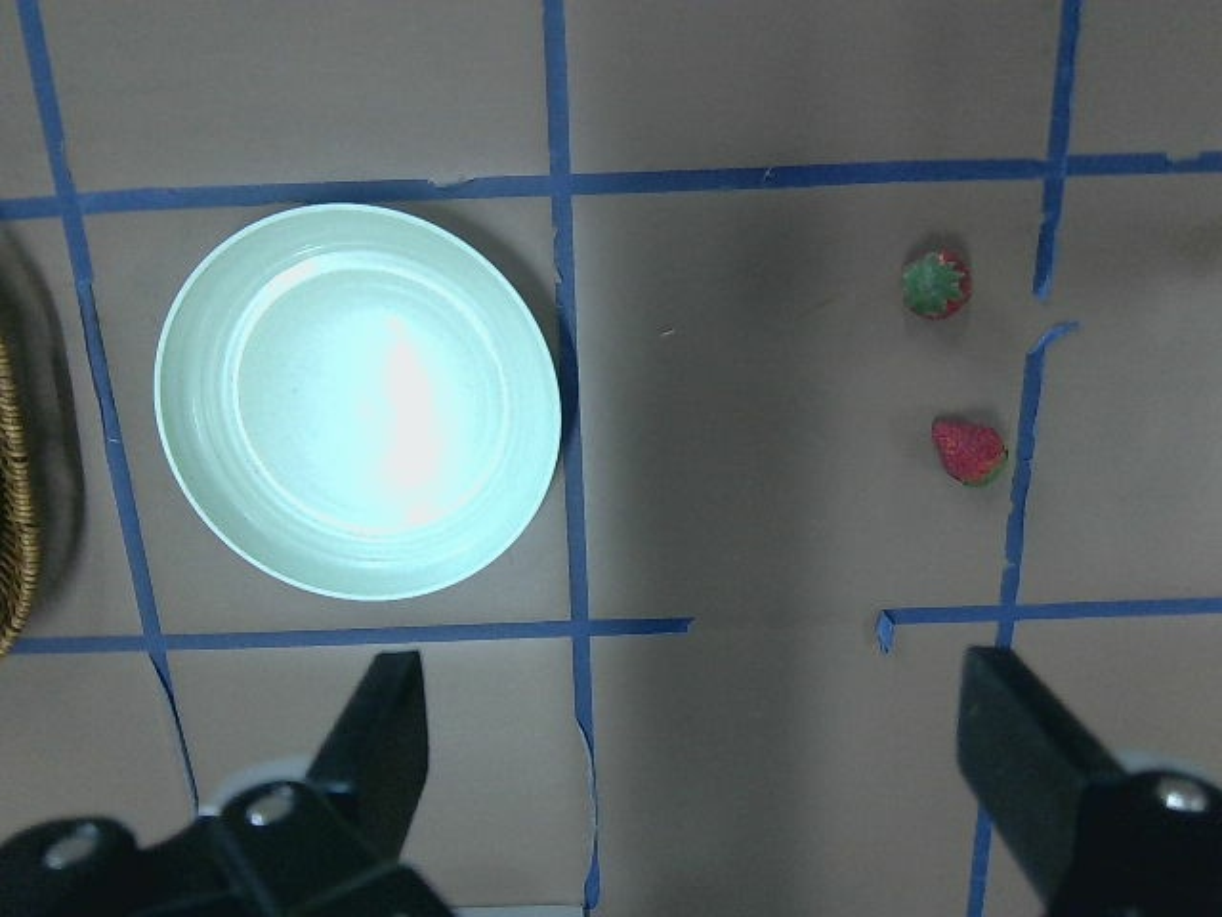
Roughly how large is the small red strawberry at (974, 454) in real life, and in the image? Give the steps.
Real span ~ 3.4 cm
Opposite edges: (937, 445), (1005, 462)
Apparent span = sqrt((1005 - 937)**2 + (462 - 445)**2) = 70 px
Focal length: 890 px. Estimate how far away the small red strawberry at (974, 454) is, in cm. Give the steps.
Depth = focal length * real span / apparent span = 890 * 3.4 / 70 = 43.2 cm
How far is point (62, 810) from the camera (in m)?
0.534
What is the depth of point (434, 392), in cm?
45.5
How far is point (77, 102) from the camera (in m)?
0.418
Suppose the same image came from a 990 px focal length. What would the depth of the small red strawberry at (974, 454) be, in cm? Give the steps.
Depth = focal length * real span / apparent span = 990 * 3.4 / 70 = 48.1 cm
